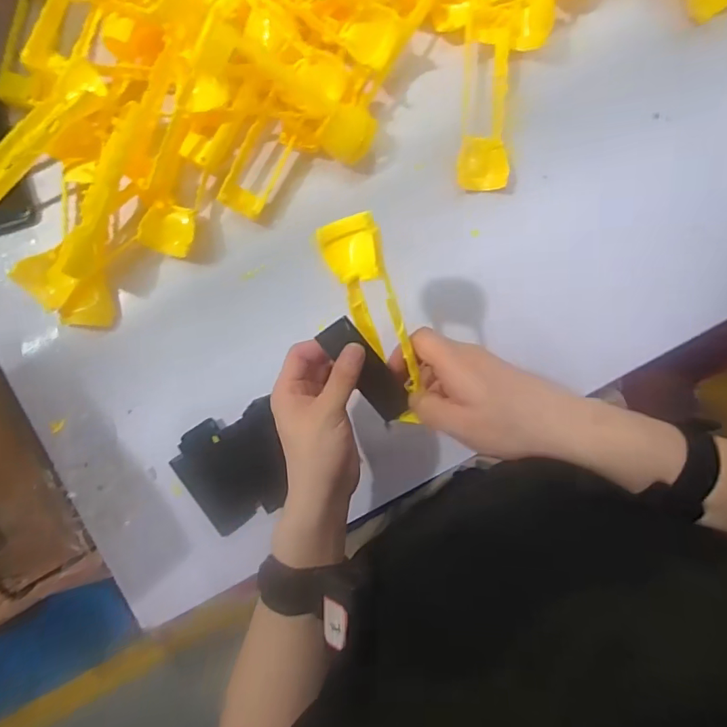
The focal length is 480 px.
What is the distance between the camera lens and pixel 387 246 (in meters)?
0.51

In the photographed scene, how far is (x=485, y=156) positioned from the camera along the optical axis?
46.6cm

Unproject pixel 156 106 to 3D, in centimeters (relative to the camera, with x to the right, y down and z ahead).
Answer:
(-19.0, -23.6, 44.3)

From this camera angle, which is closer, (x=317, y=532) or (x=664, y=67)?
(x=317, y=532)

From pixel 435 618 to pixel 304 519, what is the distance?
11.8cm

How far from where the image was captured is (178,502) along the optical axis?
49.0 centimetres

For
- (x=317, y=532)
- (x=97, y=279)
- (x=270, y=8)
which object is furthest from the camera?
(x=97, y=279)

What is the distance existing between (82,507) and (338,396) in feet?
1.08

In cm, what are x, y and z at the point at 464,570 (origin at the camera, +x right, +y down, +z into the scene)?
(6.9, 14.1, 32.8)

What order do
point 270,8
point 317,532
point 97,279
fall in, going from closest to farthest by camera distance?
point 317,532 → point 270,8 → point 97,279

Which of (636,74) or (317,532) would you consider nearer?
(317,532)

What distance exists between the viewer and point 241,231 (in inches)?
19.63

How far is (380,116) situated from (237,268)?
0.699 ft

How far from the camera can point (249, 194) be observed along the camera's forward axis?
47.3cm

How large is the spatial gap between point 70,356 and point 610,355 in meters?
0.54

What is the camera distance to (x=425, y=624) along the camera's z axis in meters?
0.29

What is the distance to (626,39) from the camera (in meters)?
0.48

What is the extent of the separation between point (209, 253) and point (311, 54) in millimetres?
209

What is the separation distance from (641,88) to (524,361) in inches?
11.71

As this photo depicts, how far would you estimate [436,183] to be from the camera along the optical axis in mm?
495

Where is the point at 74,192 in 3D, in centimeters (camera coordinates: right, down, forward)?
(-29.0, -17.2, 48.6)

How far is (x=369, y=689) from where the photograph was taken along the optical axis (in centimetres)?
26.0
